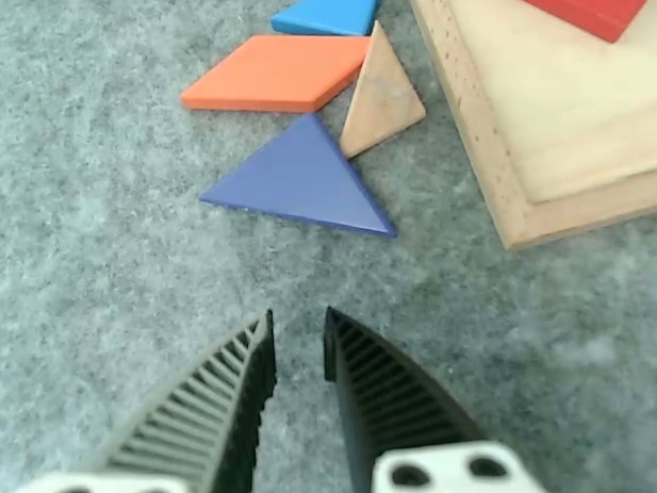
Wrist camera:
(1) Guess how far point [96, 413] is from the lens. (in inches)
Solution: Maybe 6.2 inches.
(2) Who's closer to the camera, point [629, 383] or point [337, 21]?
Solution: Going with point [629, 383].
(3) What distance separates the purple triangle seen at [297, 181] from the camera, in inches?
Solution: 6.1 inches.
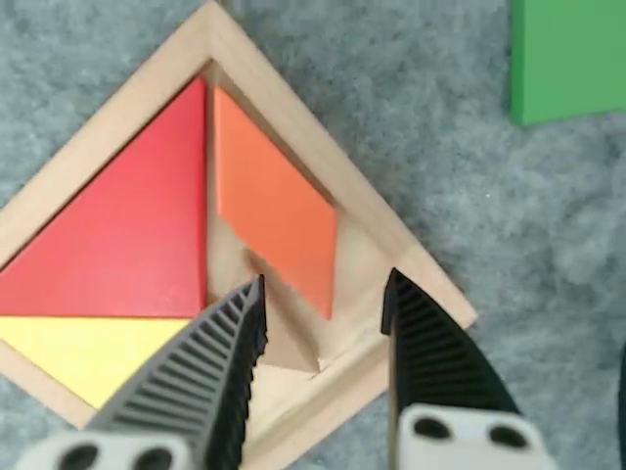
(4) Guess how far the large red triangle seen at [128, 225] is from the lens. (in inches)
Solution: Maybe 4.7 inches.
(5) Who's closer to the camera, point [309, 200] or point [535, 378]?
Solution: Going with point [309, 200].
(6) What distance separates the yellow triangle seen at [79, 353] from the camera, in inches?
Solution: 5.2 inches.
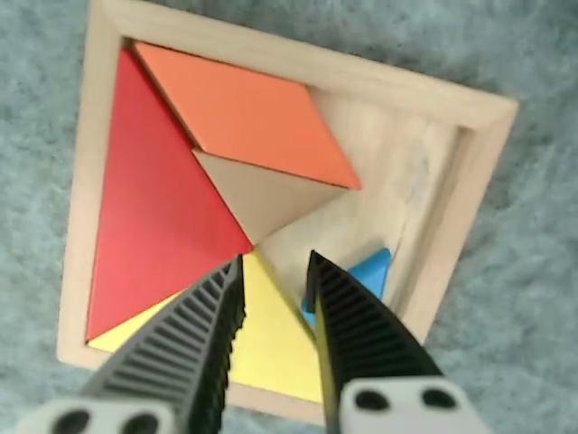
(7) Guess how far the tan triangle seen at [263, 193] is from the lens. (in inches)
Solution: Maybe 4.9 inches.
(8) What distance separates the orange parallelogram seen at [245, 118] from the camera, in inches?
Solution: 4.6 inches.
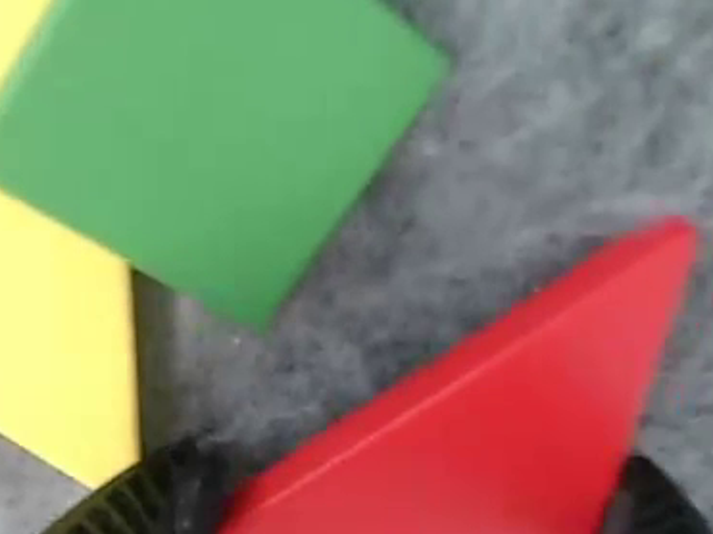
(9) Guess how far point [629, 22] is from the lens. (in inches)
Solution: Maybe 3.8 inches.
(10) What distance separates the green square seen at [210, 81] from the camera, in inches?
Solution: 3.4 inches.
